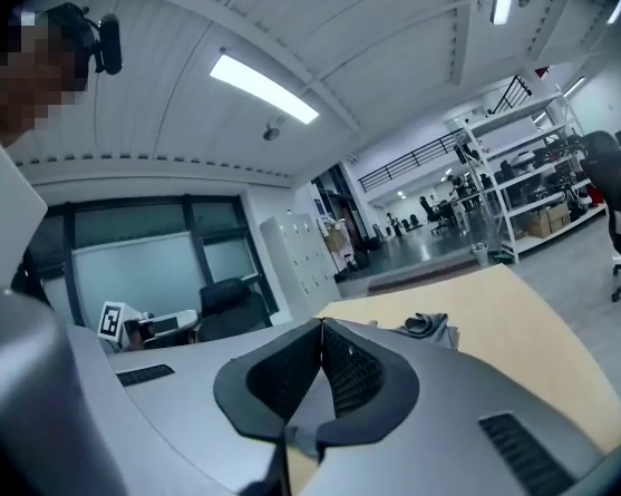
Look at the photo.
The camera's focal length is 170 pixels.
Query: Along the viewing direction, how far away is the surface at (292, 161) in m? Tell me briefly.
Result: Its depth is about 3.01 m.
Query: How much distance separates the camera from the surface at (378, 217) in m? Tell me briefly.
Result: About 5.38 m from the camera.
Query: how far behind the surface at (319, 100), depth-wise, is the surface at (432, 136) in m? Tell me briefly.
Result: Depth difference is 2.27 m.
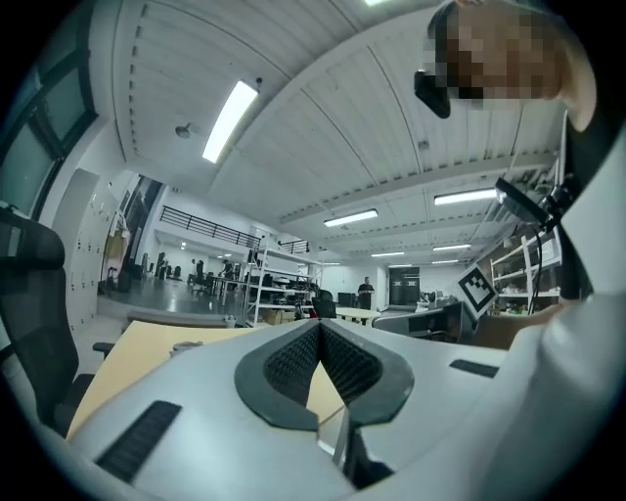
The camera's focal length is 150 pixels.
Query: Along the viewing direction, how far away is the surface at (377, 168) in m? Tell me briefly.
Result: Its depth is about 1.95 m.
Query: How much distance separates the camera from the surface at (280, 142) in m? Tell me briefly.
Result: About 1.67 m from the camera.
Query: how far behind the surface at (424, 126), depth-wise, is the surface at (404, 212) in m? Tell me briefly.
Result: Depth difference is 1.85 m.
